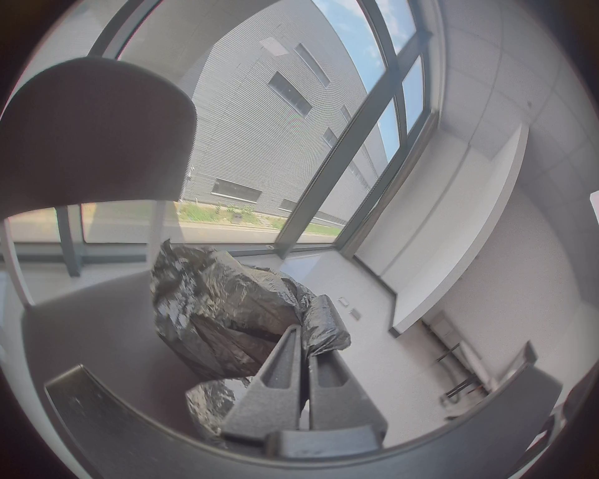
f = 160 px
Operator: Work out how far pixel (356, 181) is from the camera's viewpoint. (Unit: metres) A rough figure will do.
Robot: Estimated at 1.9 metres.
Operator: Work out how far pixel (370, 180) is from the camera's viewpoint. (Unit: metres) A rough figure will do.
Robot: Estimated at 2.1 metres.
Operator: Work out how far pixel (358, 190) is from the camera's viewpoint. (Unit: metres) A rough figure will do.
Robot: Estimated at 2.1 metres.
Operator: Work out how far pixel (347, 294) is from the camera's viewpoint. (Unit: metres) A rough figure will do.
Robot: Estimated at 1.6 metres.
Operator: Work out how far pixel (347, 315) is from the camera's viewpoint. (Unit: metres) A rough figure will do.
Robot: Estimated at 1.3 metres.
